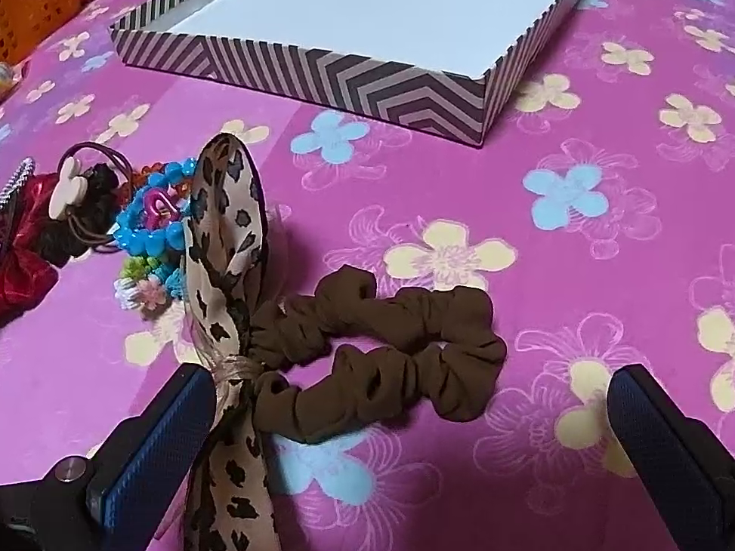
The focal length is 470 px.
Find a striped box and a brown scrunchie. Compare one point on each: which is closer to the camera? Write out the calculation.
Striped box: at (457, 107), depth: about 19.4 cm
Brown scrunchie: at (440, 352), depth: about 13.3 cm
Depths: 13.3 < 19.4
Closer to the camera: brown scrunchie
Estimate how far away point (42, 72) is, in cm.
37.3
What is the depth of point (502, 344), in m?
0.136
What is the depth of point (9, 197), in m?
0.201
